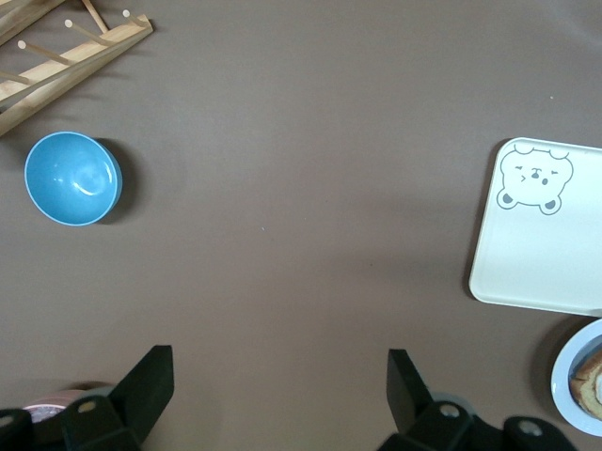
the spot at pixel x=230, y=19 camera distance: 53.7 centimeters.
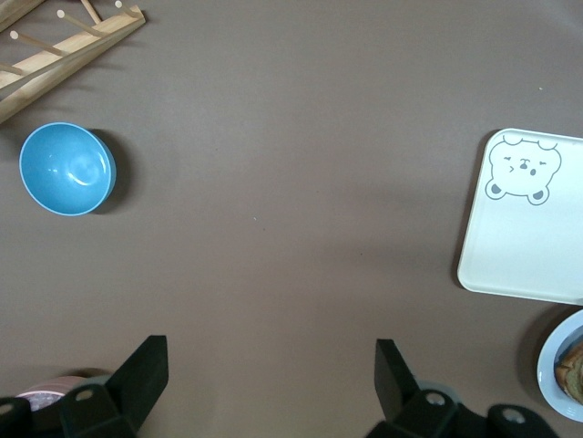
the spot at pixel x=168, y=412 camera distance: 64.1 centimeters.
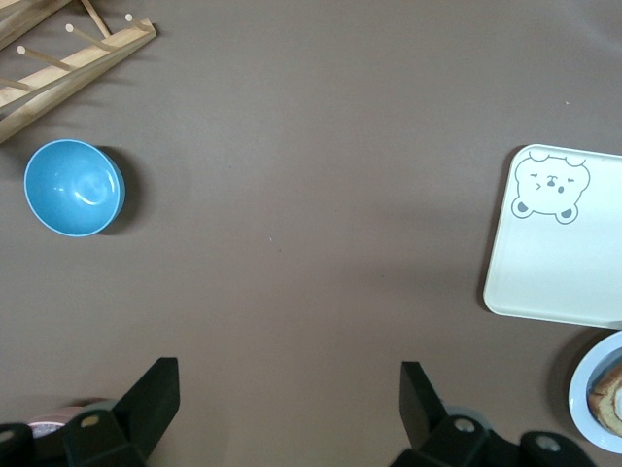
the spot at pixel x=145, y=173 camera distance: 57.3 centimeters.
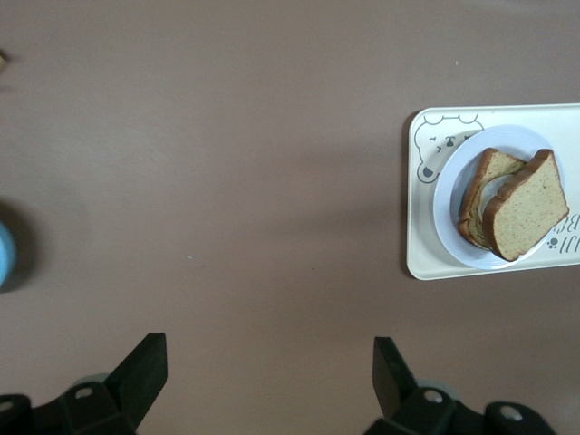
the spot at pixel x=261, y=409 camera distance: 57.9 centimeters.
